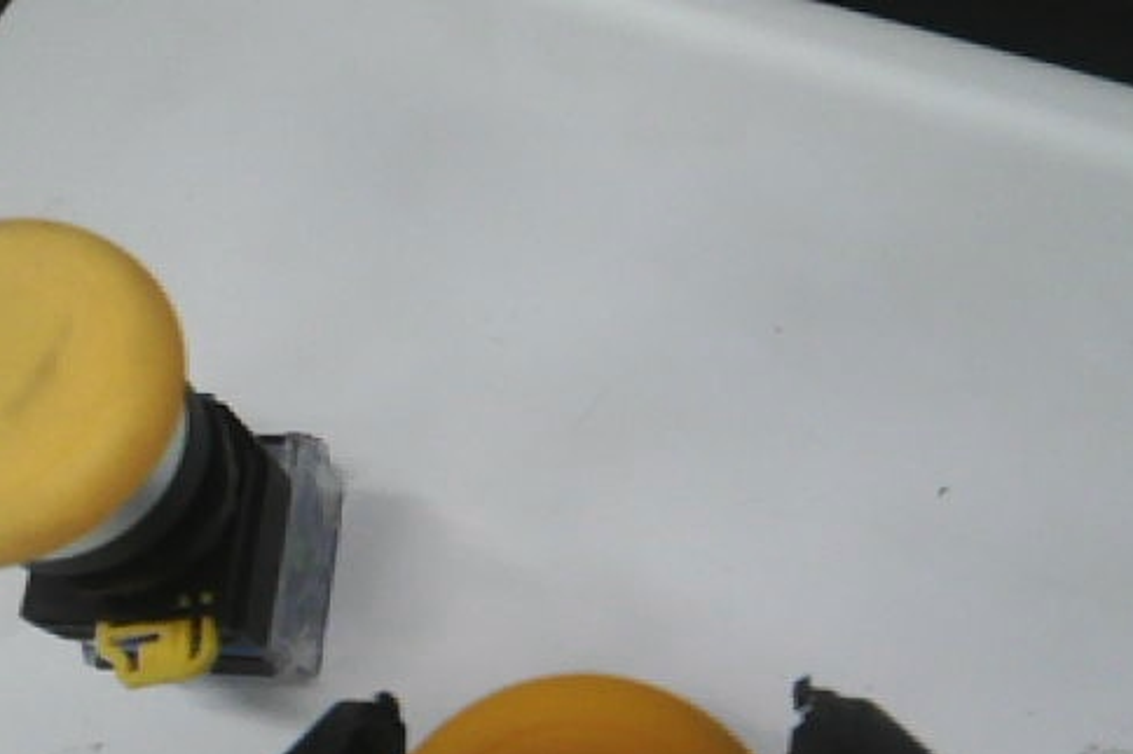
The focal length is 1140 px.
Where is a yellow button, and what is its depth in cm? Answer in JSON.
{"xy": [17, 361], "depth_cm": 11.5}
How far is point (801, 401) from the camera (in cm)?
19.0
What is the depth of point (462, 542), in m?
0.186
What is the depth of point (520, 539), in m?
0.185
